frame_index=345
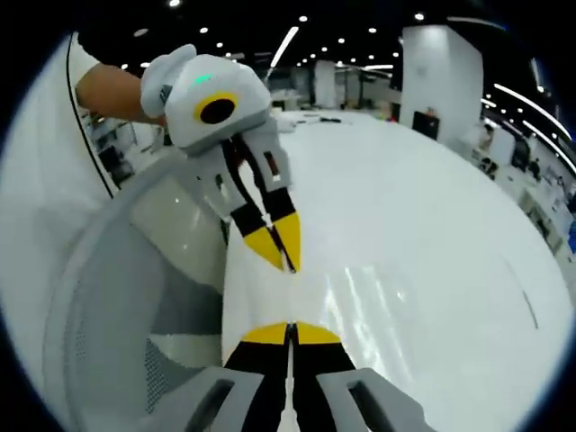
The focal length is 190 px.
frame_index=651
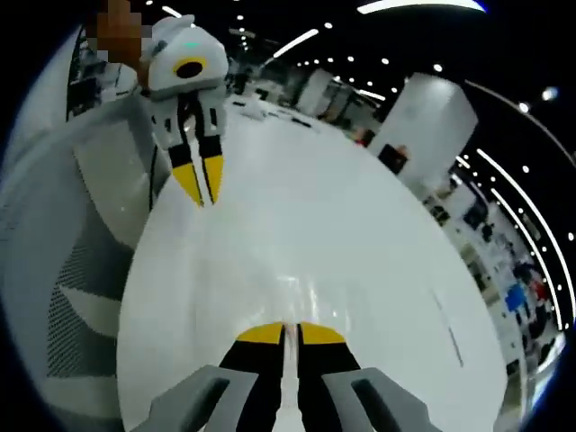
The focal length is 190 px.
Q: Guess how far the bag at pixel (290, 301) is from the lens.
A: Approximately 8.6 in
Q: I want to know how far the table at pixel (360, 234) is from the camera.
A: Approximately 15.3 in
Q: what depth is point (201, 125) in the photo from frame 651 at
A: Approximately 6.4 in
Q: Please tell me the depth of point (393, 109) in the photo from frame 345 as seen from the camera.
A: Approximately 92.6 in
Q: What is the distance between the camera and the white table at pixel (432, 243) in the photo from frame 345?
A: Approximately 11.0 in
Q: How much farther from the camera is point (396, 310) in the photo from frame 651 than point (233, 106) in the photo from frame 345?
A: 6.7 in
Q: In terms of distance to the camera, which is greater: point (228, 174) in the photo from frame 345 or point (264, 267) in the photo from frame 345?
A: Point (264, 267) in the photo from frame 345
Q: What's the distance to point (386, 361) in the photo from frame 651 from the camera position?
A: Approximately 7.6 in
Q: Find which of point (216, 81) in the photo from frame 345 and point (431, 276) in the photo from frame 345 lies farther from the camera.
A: Point (431, 276) in the photo from frame 345
